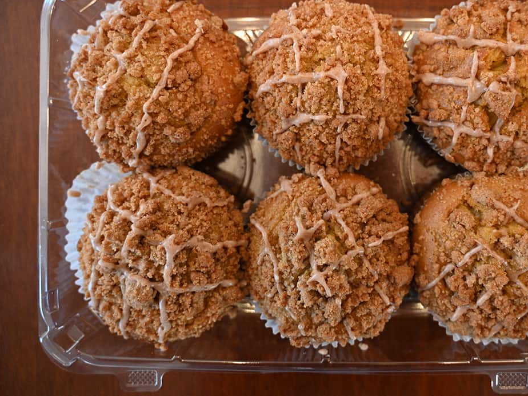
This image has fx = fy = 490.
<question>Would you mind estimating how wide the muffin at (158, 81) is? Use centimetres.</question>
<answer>I'd put it at 8.6 cm.</answer>
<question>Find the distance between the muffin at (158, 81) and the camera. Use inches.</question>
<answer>I'd estimate 9.0 in.</answer>
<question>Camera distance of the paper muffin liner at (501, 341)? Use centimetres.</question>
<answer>The paper muffin liner at (501, 341) sits about 27.0 cm away.</answer>
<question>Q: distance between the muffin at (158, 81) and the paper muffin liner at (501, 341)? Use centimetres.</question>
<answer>I'd say 22.5 cm.</answer>
